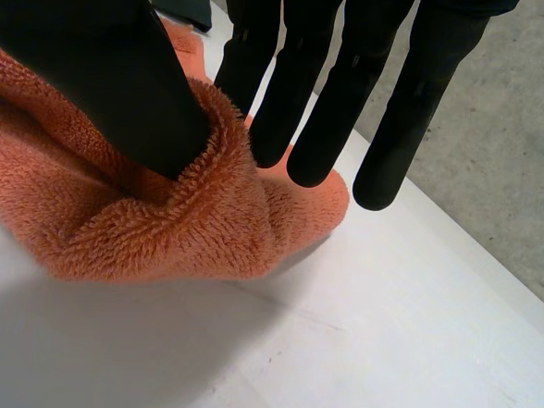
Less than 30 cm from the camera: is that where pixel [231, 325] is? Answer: Yep
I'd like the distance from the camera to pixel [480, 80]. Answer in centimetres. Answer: Its depth is about 53.9 cm.
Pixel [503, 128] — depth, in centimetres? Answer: Depth: 53.8 cm.
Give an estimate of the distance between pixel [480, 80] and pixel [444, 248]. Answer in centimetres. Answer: Looks like 28.4 cm.
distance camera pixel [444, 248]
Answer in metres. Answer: I'd estimate 0.419 m.
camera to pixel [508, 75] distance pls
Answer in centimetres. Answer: 52.2 cm, roughly.
